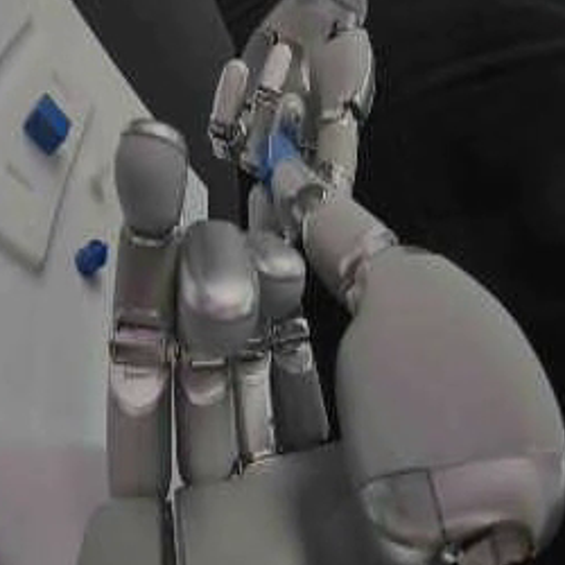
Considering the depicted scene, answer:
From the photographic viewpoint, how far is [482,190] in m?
0.627

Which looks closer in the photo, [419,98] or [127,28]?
[127,28]

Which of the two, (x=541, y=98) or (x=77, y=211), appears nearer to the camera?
(x=77, y=211)

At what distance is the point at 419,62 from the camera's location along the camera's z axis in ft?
2.729

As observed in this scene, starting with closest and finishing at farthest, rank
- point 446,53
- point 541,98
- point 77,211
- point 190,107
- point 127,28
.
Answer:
point 77,211 < point 127,28 < point 190,107 < point 541,98 < point 446,53

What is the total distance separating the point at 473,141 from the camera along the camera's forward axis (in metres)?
0.676

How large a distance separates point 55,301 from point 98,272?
36 millimetres

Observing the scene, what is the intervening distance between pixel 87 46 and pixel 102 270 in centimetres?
13.9

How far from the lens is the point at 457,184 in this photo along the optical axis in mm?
661

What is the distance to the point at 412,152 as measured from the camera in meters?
0.739

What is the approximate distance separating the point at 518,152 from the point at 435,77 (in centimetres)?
33.5

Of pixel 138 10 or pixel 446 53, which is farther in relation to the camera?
pixel 446 53

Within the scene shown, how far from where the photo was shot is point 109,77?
0.206 meters

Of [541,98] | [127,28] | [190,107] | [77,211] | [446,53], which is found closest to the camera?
[77,211]

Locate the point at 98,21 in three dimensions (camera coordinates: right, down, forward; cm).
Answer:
(-16.4, -17.3, 20.0)

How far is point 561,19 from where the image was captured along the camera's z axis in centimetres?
65.6

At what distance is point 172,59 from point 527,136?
84.9 cm

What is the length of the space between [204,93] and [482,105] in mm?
773

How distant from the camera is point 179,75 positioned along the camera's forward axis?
33.3cm

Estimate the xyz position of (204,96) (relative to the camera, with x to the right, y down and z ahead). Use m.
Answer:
(-0.115, -0.207, 0.395)

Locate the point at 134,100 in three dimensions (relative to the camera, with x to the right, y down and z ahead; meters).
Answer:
(-0.133, -0.124, 0.235)

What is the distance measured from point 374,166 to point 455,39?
0.542 metres

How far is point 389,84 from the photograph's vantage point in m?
0.845
